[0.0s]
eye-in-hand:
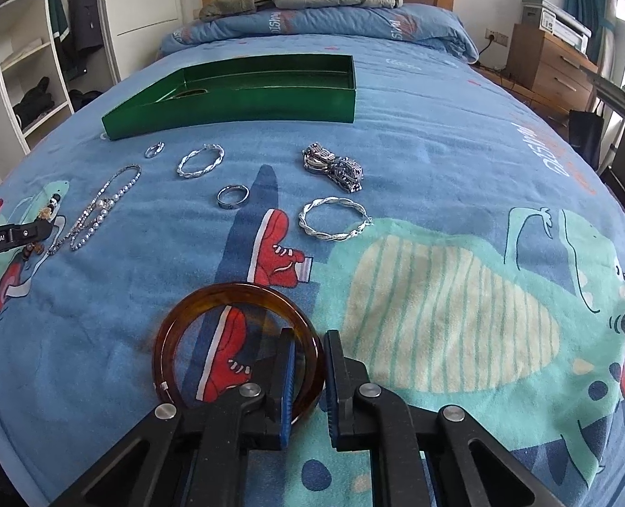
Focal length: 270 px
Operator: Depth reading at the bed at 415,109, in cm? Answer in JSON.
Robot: {"value_cm": 27.3}
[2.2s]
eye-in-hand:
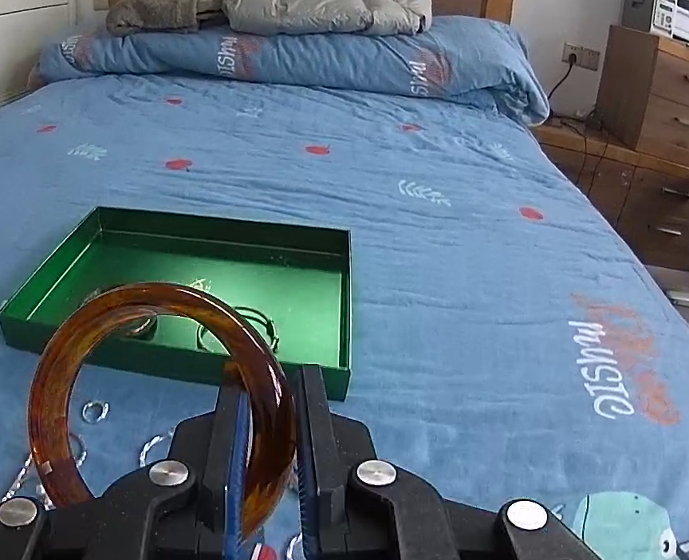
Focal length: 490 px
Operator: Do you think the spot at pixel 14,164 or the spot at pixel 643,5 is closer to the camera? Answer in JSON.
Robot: {"value": "spot at pixel 14,164"}
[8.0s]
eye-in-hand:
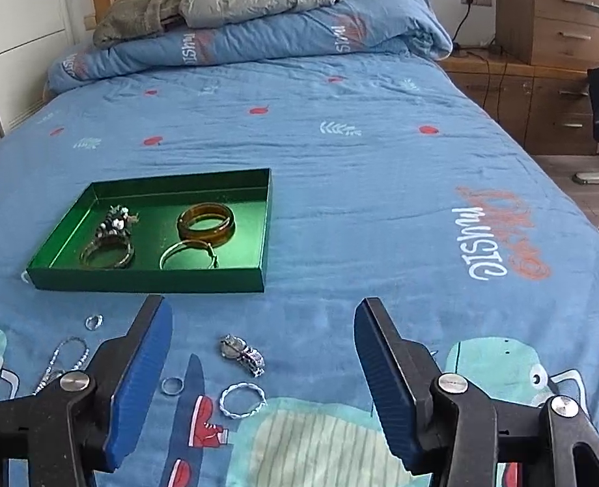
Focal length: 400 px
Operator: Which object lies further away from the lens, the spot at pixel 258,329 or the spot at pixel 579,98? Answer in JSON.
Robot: {"value": "spot at pixel 579,98"}
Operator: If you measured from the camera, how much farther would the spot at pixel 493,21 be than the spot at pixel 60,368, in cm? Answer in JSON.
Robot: {"value_cm": 127.9}
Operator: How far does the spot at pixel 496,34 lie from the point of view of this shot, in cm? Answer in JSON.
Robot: {"value_cm": 164.7}
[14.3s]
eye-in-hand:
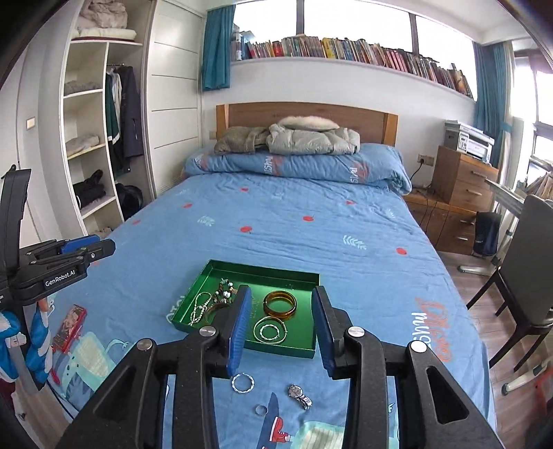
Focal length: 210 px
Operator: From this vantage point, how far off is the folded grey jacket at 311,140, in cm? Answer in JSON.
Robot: {"value_cm": 122.8}
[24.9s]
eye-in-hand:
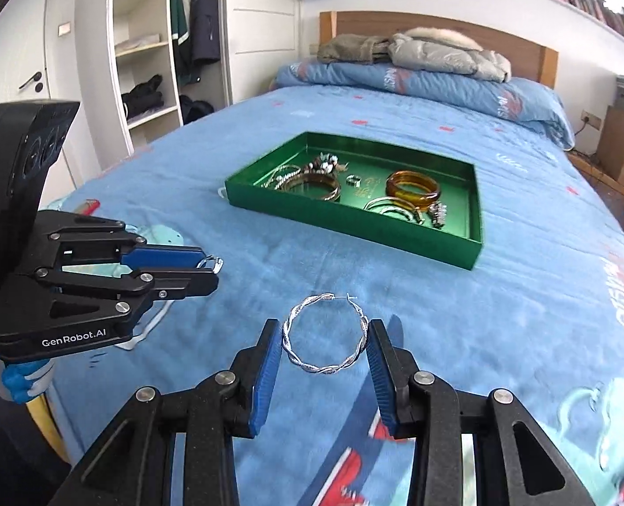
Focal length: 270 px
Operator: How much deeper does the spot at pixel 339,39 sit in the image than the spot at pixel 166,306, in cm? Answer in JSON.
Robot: {"value_cm": 87.2}
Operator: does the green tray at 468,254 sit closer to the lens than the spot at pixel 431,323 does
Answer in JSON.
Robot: {"value": false}
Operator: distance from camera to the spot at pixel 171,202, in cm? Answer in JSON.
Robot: {"value_cm": 36.1}
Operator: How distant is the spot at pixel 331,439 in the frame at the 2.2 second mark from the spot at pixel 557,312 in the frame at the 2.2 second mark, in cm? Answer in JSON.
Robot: {"value_cm": 48.7}
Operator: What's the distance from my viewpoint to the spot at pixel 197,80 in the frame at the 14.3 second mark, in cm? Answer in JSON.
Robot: {"value_cm": 151.5}
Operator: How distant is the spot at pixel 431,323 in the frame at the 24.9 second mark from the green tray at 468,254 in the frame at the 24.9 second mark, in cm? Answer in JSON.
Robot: {"value_cm": 8.2}
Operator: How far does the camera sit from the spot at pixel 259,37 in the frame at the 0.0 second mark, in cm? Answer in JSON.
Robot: {"value_cm": 90.7}
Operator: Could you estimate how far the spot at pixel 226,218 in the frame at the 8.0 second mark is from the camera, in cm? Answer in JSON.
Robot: {"value_cm": 50.9}
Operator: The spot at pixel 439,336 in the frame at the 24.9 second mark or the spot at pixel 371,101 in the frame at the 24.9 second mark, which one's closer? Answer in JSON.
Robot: {"value": "spot at pixel 439,336 in the frame at the 24.9 second mark"}
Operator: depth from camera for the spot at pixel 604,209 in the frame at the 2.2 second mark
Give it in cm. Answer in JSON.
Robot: {"value_cm": 160.3}
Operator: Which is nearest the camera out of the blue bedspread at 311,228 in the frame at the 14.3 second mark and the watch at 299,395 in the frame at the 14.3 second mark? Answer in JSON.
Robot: {"value": "watch"}
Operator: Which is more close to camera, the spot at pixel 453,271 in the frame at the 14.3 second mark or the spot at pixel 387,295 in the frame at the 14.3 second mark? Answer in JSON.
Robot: {"value": "spot at pixel 387,295 in the frame at the 14.3 second mark"}
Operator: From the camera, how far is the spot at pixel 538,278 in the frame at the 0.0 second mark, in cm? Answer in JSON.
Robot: {"value_cm": 12.7}
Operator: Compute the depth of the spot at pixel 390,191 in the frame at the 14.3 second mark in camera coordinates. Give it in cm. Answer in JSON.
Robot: {"value_cm": 123.0}
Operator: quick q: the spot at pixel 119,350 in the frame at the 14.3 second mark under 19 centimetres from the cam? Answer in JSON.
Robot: {"value": false}
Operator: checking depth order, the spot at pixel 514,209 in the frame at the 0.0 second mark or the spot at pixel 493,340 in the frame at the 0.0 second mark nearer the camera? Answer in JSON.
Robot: {"value": "spot at pixel 493,340 in the frame at the 0.0 second mark"}
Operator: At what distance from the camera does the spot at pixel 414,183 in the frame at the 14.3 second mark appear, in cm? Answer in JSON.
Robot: {"value_cm": 162.6}
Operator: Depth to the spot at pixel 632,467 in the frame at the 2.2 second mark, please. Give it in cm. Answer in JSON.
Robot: {"value_cm": 33.4}
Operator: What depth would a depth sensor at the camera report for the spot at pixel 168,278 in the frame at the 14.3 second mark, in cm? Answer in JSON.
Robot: {"value_cm": 52.7}
